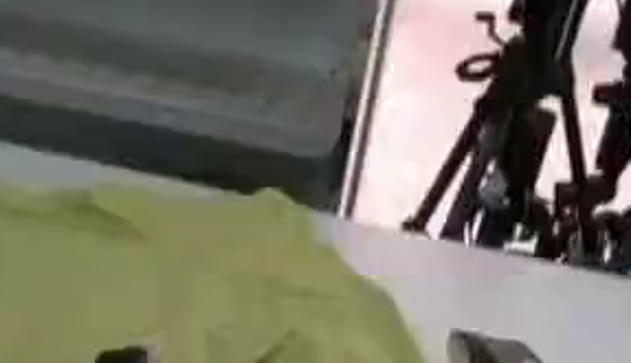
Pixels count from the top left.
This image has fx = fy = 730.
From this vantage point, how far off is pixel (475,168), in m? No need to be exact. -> 1.1m
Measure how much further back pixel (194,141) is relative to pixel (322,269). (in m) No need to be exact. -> 0.9m
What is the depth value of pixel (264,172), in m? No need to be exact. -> 1.4m
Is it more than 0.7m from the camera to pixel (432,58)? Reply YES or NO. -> YES
